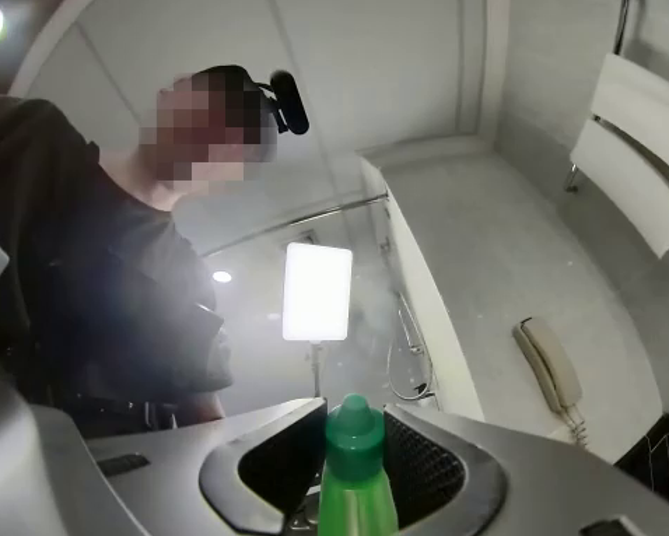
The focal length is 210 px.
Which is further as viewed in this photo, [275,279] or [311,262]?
[275,279]

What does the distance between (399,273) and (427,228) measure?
17.74 inches

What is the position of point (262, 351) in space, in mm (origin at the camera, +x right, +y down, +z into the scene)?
(-521, 584, 1401)

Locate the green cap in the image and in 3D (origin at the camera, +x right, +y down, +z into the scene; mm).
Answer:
[356,437], at (9, 85, 87)

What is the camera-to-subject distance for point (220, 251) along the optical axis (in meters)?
1.051

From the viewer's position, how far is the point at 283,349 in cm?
137.4

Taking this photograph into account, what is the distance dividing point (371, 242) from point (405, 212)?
2.084ft

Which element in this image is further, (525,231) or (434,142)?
(434,142)

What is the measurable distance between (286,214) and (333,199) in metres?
0.264

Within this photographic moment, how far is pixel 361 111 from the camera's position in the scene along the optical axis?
0.753 meters

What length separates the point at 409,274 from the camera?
32.83 inches

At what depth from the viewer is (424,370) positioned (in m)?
0.810

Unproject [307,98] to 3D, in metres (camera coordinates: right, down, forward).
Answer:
(-0.115, -0.638, 0.697)

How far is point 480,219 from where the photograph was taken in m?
0.596

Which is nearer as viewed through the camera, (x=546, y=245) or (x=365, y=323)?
(x=546, y=245)

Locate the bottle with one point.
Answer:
[351, 521]

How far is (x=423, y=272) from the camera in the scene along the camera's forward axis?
60.8cm

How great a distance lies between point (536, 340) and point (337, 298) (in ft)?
2.360

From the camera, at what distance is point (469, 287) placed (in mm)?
482
